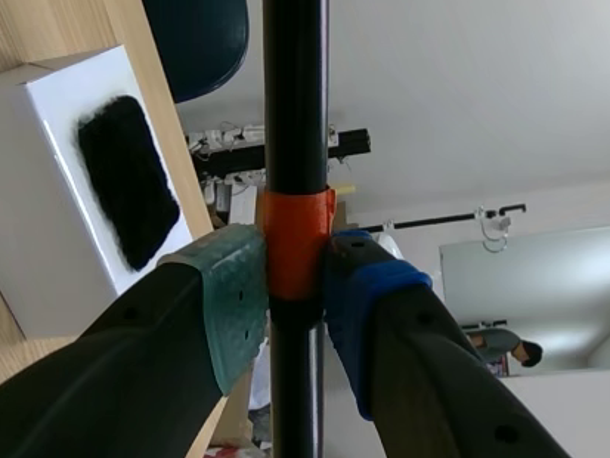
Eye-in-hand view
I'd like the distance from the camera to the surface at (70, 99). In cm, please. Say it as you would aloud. Thirty-three centimetres.
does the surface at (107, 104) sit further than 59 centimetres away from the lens No.
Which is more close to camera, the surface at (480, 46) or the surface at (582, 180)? The surface at (480, 46).
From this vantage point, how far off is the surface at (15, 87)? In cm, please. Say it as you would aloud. Twenty-nine centimetres.
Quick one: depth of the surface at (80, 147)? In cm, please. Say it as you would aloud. Thirty-three centimetres.
